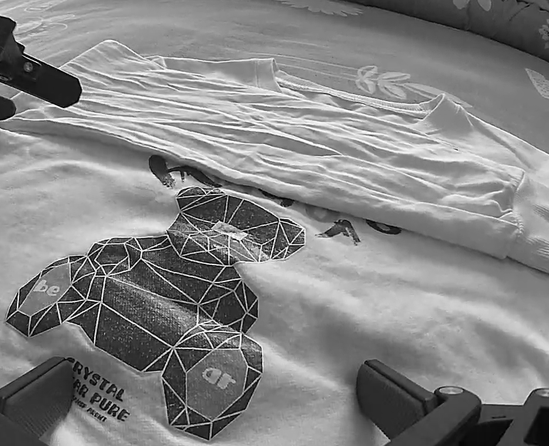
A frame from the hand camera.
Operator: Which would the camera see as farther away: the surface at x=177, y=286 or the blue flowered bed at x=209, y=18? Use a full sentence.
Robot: Measured from the camera, the farther of the surface at x=177, y=286 and the blue flowered bed at x=209, y=18 is the blue flowered bed at x=209, y=18.
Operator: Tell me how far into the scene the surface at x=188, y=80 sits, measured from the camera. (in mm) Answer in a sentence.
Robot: The camera's distance to the surface at x=188, y=80 comes out to 353 millimeters.
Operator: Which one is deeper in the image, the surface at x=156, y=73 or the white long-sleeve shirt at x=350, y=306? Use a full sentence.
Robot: Of the white long-sleeve shirt at x=350, y=306 and the surface at x=156, y=73, the one with the larger depth is the surface at x=156, y=73.
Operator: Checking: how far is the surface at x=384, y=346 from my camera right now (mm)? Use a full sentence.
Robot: The surface at x=384, y=346 has a depth from the camera of 156 millimeters.
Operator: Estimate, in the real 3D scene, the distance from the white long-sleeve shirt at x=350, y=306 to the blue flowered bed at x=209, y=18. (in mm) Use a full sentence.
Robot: Measured point to point, the white long-sleeve shirt at x=350, y=306 and the blue flowered bed at x=209, y=18 are 497 millimeters apart.
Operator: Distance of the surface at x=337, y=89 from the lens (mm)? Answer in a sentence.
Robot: The camera's distance to the surface at x=337, y=89 comes out to 366 millimeters.
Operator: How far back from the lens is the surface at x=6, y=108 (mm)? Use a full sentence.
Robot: Along the camera's viewing axis, the surface at x=6, y=108 is 266 millimeters out.
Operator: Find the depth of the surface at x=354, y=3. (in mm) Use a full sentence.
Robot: The camera sees the surface at x=354, y=3 at a depth of 771 millimeters.
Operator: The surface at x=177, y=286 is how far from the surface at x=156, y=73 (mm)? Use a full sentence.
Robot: The surface at x=156, y=73 and the surface at x=177, y=286 are 259 millimeters apart.
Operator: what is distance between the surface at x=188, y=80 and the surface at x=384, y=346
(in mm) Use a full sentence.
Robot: Measured point to point, the surface at x=188, y=80 and the surface at x=384, y=346 are 281 millimeters apart.
